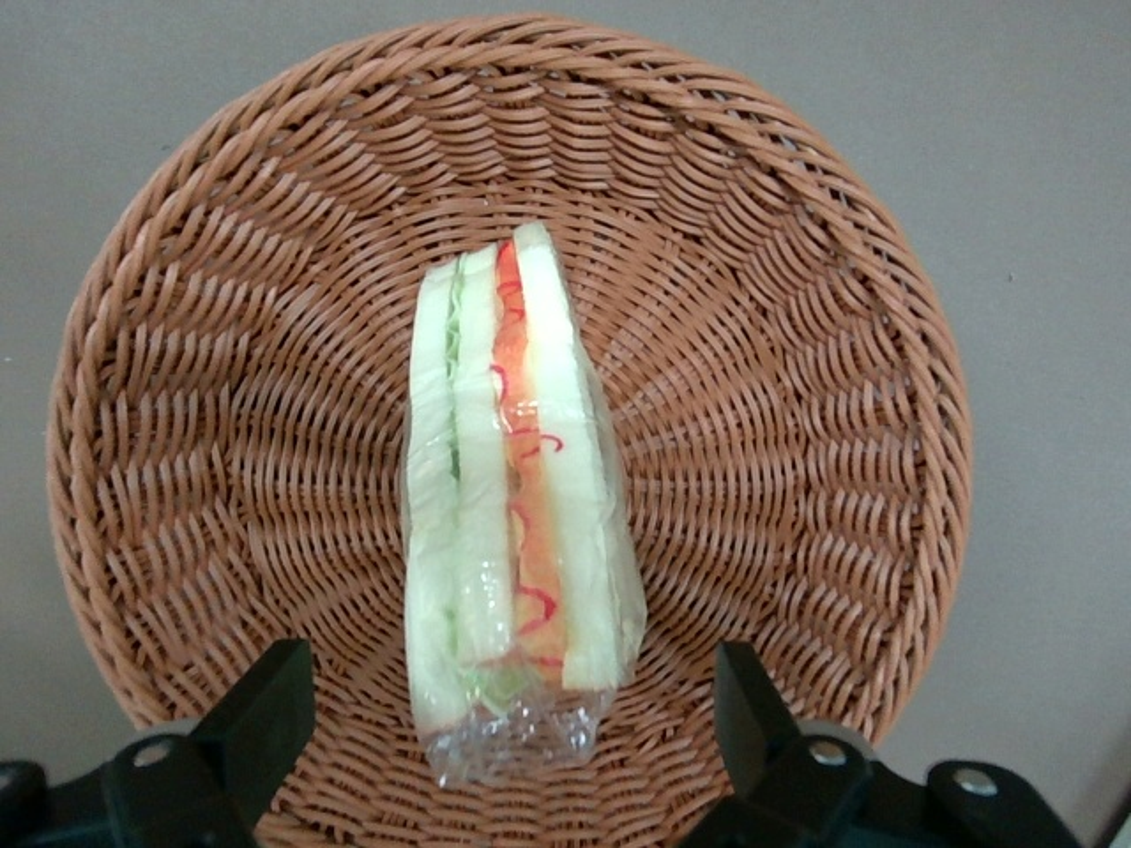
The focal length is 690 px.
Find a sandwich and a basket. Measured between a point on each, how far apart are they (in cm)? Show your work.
Sandwich: pixel (504, 513), depth ≈ 15.8 cm
Basket: pixel (212, 354), depth ≈ 24.1 cm
Offset across the image ≈ 12.0 cm
Depth offset = 24.1 - 15.8 = 8.3 cm
Straight-line distance = √(offset across the image² + depth offset²) = √(12.0² + 8.3²) = 14.6 cm
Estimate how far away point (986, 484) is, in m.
0.273
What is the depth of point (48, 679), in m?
0.283
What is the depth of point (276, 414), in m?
0.255
